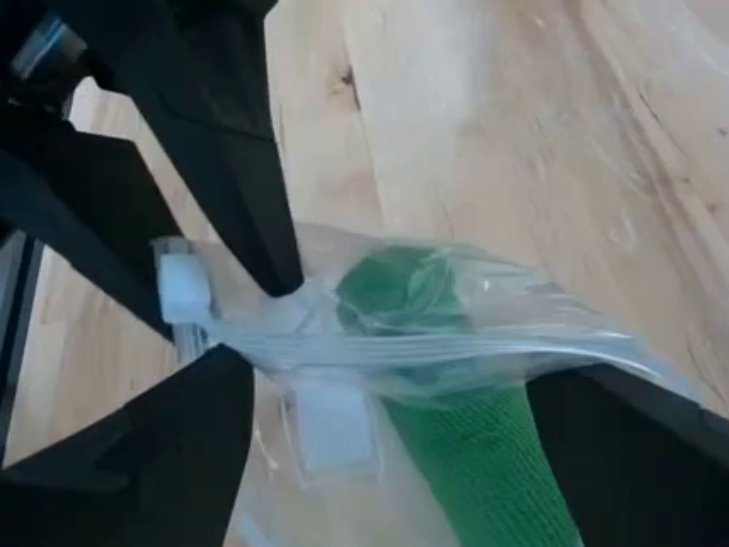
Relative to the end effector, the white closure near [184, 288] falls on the left.
